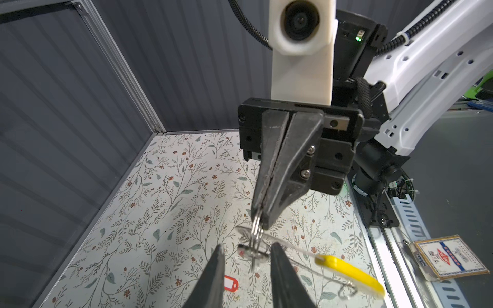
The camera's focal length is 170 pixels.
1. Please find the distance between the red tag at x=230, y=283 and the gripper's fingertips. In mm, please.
332
